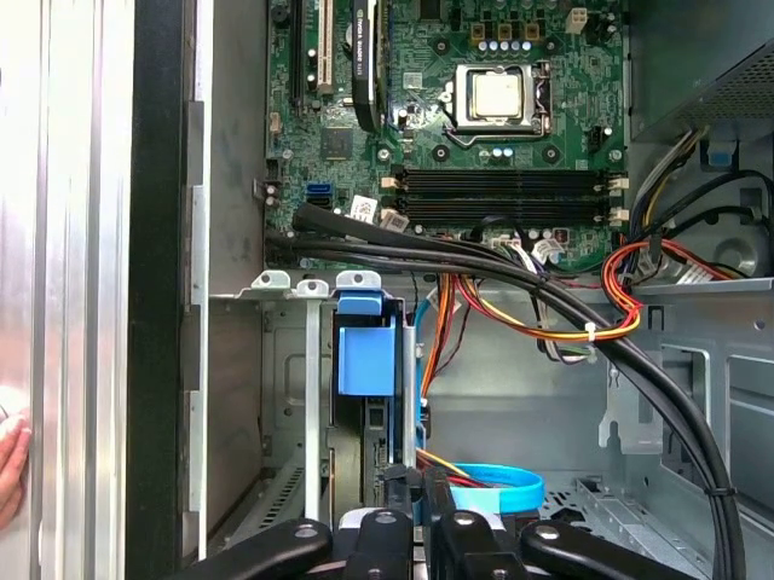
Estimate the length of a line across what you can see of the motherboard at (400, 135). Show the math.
Actual span ≈ 24.6 cm
Edges: (267, 135), (624, 135)
Span in pixels = 624 − 267 = 357 px
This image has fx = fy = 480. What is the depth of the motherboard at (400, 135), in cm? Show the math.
Depth = focal length × actual span ÷ span in pixels = 480 × 24.6 ÷ 357 = 33.1 cm
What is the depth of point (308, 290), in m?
0.186
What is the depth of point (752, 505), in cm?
24.2
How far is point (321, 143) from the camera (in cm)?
32.9
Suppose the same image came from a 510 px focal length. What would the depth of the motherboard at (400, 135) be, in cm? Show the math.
Depth = focal length × actual span ÷ span in pixels = 510 × 24.6 ÷ 357 = 35.1 cm
